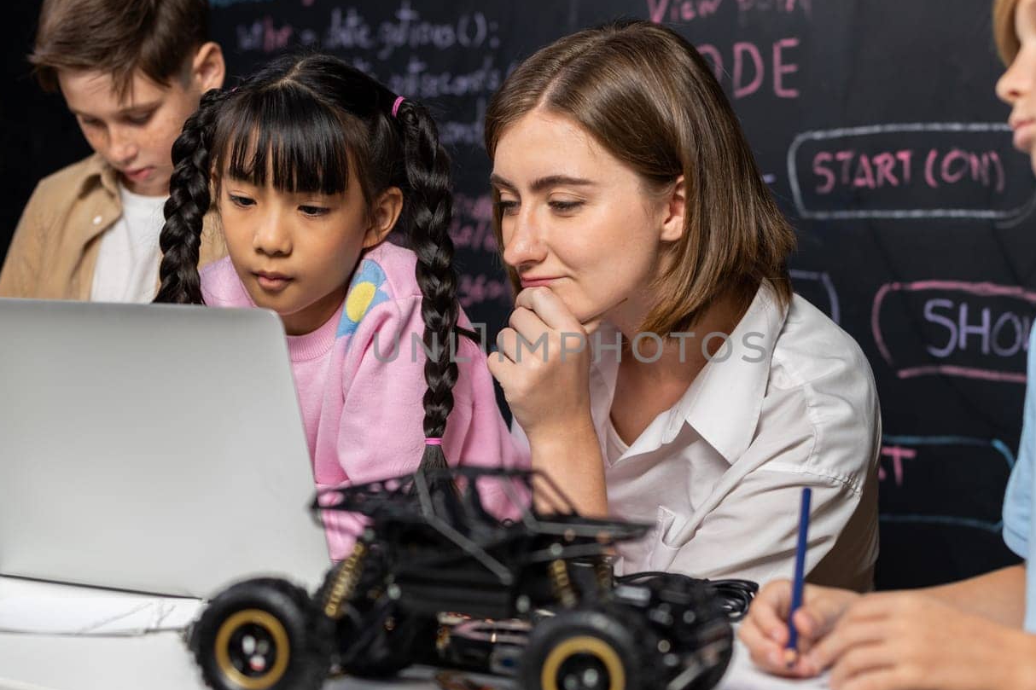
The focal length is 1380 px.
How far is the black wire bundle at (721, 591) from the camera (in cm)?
120.1
